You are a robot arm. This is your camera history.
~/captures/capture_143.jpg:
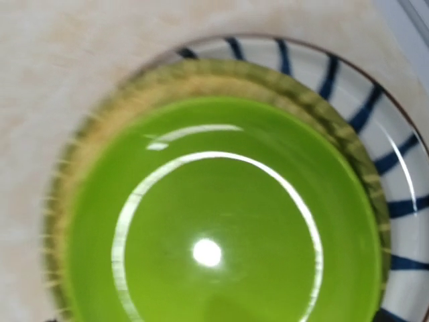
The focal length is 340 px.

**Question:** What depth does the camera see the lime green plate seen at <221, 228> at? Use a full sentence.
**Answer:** Along the camera's viewing axis, the lime green plate seen at <221, 228> is 162 mm out.

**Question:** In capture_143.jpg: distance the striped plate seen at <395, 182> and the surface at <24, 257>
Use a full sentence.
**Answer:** From the striped plate seen at <395, 182> to the surface at <24, 257> it is 245 mm.

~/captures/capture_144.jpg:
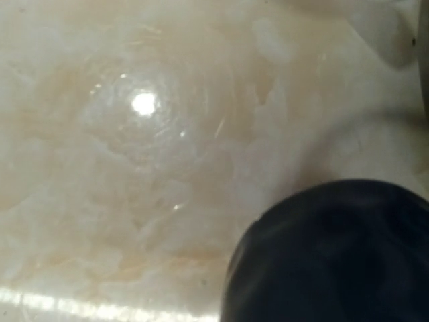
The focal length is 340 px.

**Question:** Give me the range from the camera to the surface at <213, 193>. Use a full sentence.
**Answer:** The range from the camera to the surface at <213, 193> is 157 mm.

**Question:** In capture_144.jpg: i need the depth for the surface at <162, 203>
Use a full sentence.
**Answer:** From where the picture was taken, the surface at <162, 203> is about 158 mm away.

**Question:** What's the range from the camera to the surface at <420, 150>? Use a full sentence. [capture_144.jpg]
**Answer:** The estimated depth of the surface at <420, 150> from the camera is 155 mm.

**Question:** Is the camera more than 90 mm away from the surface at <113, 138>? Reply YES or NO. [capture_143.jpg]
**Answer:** YES

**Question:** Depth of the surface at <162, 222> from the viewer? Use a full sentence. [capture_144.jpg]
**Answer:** The surface at <162, 222> lies at roughly 158 mm from the camera.

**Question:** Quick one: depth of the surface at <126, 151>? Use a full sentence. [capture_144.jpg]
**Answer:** From the look of it, the surface at <126, 151> is 158 mm from the camera.

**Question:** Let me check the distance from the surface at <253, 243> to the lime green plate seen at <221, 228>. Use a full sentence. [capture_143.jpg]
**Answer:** The estimated distance from the lime green plate seen at <221, 228> to the surface at <253, 243> is 17 mm.

